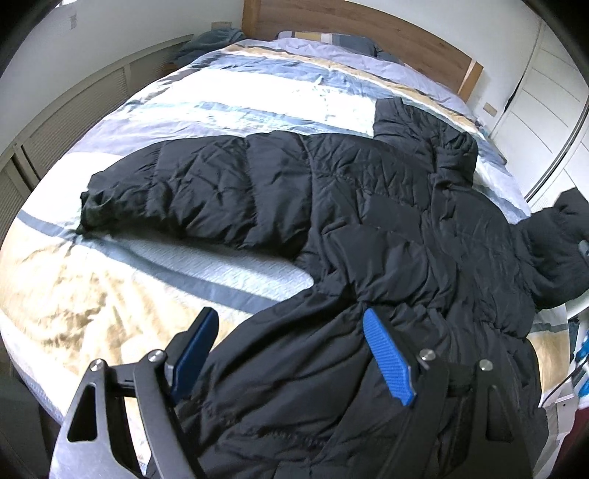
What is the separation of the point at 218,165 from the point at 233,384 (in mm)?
260

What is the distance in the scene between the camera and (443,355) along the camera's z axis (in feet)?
0.57

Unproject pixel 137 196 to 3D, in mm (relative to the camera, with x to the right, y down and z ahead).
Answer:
(-175, -58, 212)

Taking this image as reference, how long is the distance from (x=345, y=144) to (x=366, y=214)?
5.56 inches

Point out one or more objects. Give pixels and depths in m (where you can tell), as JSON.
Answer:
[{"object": "wooden headboard", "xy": [368, 33]}, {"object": "black puffer jacket", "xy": [368, 228], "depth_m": 0.248}]

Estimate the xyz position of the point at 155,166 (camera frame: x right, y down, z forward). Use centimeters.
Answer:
(-19.2, -11.4, 26.5)

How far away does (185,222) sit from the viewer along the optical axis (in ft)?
0.75

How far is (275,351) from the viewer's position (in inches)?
6.98

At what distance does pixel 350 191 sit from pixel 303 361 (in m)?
0.22

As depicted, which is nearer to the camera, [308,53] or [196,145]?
[196,145]

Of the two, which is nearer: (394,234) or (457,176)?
(394,234)

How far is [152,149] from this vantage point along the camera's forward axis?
0.929 feet

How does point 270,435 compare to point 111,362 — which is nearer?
point 270,435

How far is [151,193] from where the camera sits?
224 mm

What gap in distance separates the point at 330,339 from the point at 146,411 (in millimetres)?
169

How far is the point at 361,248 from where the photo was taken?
0.23 meters

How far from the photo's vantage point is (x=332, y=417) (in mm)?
153

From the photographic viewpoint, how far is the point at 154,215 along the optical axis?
0.21 m
